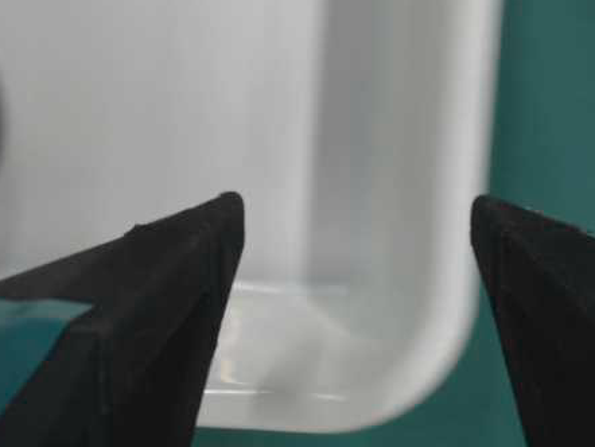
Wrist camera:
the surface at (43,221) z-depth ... 9.1 in
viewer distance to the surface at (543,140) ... 8.7 in
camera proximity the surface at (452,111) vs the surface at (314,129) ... The surface at (452,111)
